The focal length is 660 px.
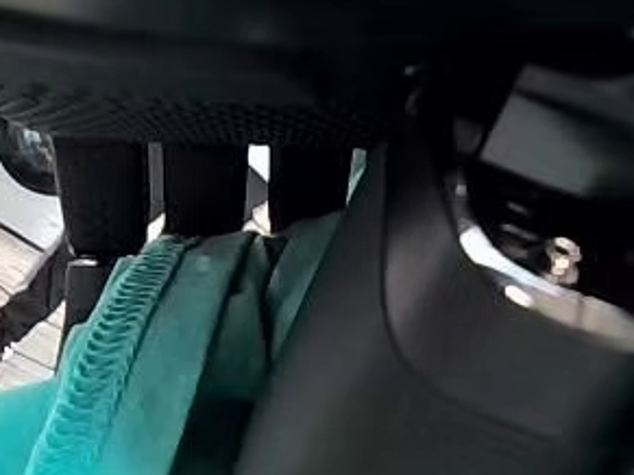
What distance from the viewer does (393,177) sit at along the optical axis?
6.1cm

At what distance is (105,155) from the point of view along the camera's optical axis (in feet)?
0.357

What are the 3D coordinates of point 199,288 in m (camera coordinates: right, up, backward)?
(-0.017, -0.008, -0.095)

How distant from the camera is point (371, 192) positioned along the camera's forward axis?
0.213ft

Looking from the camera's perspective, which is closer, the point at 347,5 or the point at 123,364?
the point at 347,5

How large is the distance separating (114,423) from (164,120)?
4.0cm

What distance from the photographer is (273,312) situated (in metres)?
0.094

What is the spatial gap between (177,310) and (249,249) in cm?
1.5

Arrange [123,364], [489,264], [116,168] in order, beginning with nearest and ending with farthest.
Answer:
[489,264] < [123,364] < [116,168]

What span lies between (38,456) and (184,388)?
0.80 inches

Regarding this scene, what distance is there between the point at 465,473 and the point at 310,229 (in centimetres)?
4.8

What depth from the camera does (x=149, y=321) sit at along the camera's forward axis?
92 mm

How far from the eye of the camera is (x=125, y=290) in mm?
95

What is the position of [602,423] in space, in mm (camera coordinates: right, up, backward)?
(24, -16, -57)

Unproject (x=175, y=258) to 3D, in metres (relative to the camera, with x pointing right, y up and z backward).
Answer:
(-0.022, -0.003, -0.100)

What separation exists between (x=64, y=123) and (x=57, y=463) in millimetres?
44

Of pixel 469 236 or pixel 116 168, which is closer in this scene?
pixel 469 236

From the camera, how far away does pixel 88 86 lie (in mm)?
70

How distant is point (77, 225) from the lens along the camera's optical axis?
0.384 feet

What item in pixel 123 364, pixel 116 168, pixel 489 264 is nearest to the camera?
pixel 489 264

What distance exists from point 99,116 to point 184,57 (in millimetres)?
23

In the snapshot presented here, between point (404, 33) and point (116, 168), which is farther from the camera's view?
point (116, 168)

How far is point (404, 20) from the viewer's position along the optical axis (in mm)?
59
